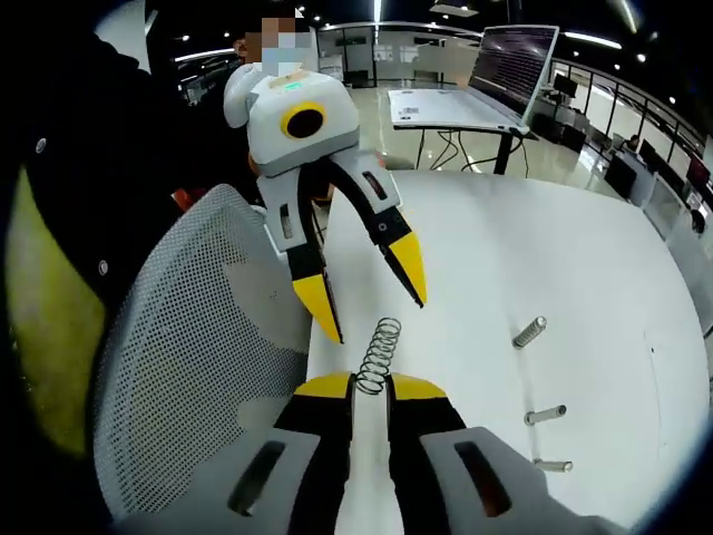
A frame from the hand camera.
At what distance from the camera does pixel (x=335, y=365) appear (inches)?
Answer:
9.4 inches, roughly.
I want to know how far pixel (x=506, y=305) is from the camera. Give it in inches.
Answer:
About 10.3 inches.
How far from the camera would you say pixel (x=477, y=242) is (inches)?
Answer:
Estimated at 13.2 inches.
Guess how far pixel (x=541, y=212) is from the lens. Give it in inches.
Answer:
The camera is 14.9 inches from pixel (x=541, y=212).
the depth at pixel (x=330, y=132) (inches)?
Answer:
That's 5.2 inches.
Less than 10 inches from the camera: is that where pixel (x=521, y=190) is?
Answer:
no
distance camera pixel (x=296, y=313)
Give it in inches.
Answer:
Pixel (x=296, y=313) sits about 11.1 inches away.
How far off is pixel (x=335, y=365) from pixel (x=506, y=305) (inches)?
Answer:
They're about 8.7 inches apart.
